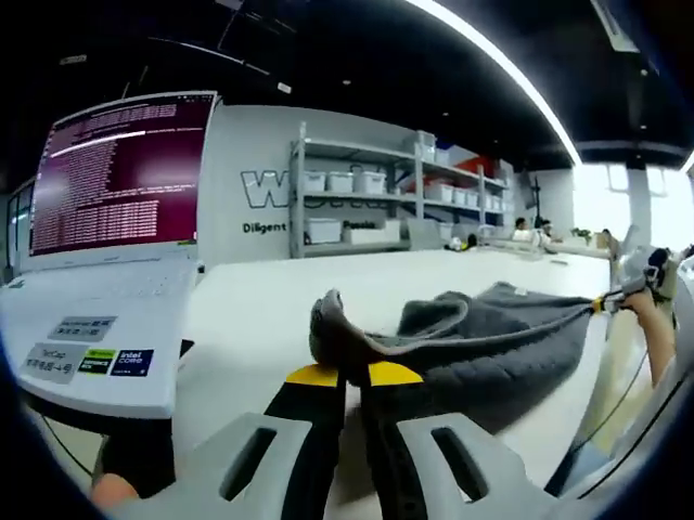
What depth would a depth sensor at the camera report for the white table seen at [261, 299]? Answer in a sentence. It's about 0.52 meters away.
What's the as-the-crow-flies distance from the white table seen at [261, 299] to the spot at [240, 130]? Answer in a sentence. It comes to 2.70 meters.
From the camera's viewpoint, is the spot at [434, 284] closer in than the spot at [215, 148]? Yes
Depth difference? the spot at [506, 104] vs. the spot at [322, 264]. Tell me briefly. Just about 1.31 meters.
